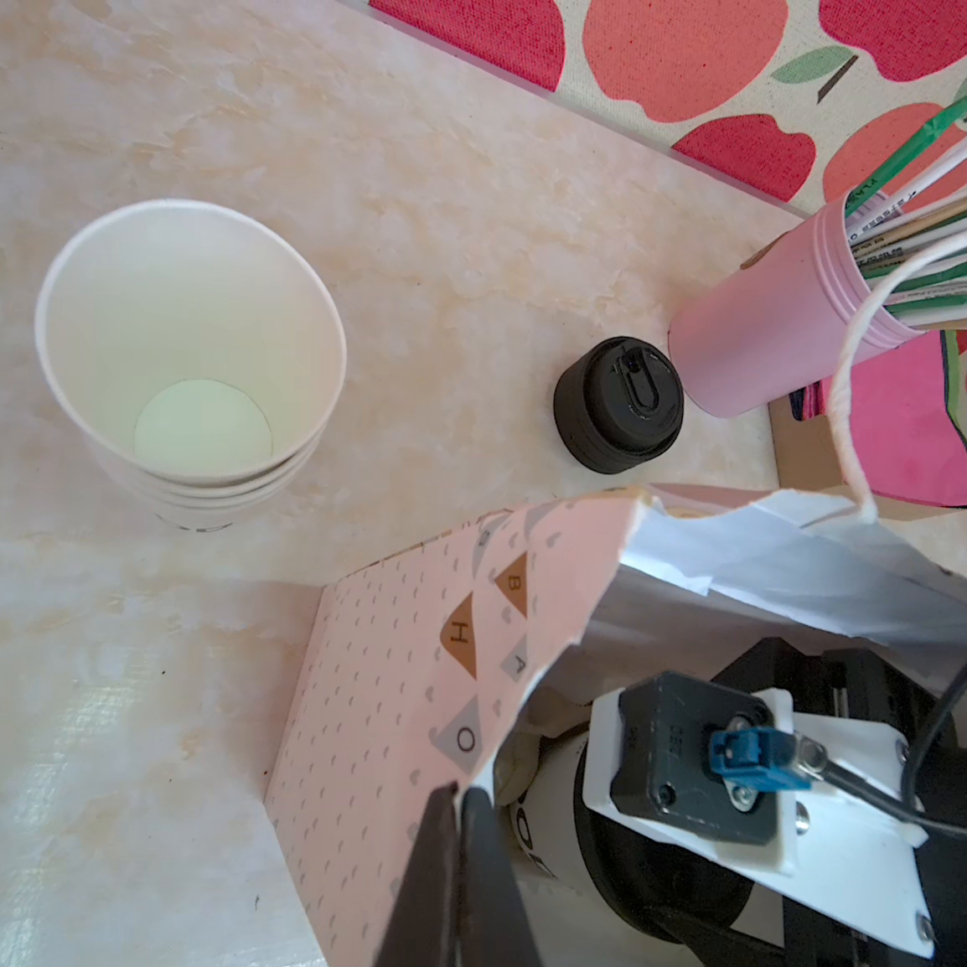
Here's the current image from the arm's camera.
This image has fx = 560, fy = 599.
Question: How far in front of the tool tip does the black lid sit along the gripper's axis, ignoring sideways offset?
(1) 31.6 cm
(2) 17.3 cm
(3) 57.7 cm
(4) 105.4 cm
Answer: 1

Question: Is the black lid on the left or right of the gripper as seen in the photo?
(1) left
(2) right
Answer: 2

